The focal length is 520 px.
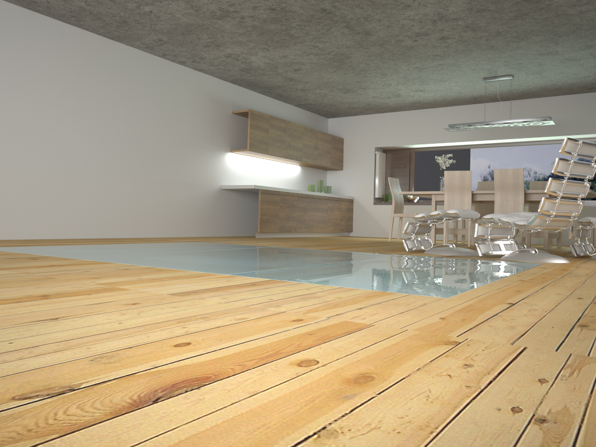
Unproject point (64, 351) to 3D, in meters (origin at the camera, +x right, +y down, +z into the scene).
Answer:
(-0.47, 0.29, 1.04)

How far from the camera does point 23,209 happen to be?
5.47 metres

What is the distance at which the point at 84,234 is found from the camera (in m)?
6.08

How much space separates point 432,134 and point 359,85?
2.19 meters

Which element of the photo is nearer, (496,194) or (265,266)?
(265,266)

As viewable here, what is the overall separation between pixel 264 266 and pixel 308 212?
19.5 ft

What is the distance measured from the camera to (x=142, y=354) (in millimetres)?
1043

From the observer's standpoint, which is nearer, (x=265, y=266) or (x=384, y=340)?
(x=384, y=340)

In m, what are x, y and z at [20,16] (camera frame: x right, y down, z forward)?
(-2.92, -2.01, 5.42)

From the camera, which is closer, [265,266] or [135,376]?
[135,376]

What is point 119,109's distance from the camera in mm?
6468

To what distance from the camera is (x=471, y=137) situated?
9.22m

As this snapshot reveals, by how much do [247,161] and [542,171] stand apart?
5.09 meters

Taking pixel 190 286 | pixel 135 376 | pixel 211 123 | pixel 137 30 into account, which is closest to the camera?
pixel 135 376

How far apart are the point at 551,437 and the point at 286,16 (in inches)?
211

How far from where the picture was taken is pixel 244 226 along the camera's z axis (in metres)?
8.57

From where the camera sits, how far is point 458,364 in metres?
1.03

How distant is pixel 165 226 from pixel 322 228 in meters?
3.25

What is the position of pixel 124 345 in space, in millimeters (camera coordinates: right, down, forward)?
(-373, 295, 1109)

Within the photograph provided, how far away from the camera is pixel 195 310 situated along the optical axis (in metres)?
1.55

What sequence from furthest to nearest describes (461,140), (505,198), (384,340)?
(461,140) → (505,198) → (384,340)

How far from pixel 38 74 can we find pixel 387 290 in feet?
16.5

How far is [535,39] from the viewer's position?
5967mm
